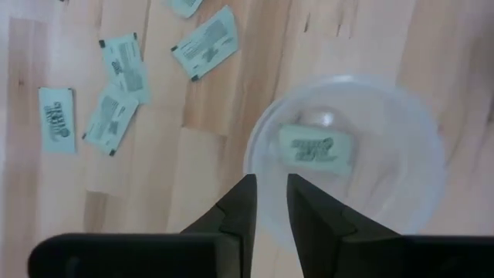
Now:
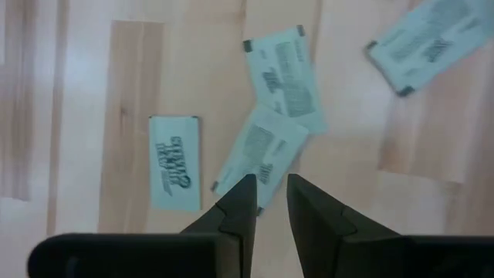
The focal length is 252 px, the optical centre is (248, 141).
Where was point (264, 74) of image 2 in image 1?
[112, 63]
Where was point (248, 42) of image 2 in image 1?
[103, 41]
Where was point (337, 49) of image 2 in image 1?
[156, 49]
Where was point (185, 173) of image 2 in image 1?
[65, 126]
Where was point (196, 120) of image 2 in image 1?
[71, 91]
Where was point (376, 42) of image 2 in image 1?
[177, 47]
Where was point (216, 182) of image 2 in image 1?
[85, 133]
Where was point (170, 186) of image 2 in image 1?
[55, 136]
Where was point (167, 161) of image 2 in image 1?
[52, 118]
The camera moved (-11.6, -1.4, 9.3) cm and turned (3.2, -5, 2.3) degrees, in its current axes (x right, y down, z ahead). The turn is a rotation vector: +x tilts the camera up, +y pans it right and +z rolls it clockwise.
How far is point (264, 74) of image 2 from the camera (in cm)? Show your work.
Same point in image 1: (112, 63)
Lens distortion: small
Corrected for the turn = (112, 63) rotated by (-3.2, 5, -2.3) degrees = (138, 86)
Shift in x = 138 - 264 = -126 px
Pixels from centre = 138 - 248 = -110 px
Depth = (focal length * move right - pixels from centre * move ahead) / shift = (252 * (-11.6) - (-110) * 9.3) / (-126) = (-2923.2 - (-1023)) / (-126) = -1900.2 / (-126) = 15.1 cm
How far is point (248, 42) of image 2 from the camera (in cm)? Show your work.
Same point in image 1: (103, 41)
Lens distortion: small
Corrected for the turn = (103, 41) rotated by (-3.2, 5, -2.3) degrees = (130, 66)
Shift in x = 130 - 248 = -118 px
Pixels from centre = 130 - 248 = -118 px
Depth = (focal length * move right - pixels from centre * move ahead) / shift = (252 * (-11.6) - (-118) * 9.3) / (-118) = (-2923.2 - (-1097.4)) / (-118) = -1825.8 / (-118) = 15.5 cm
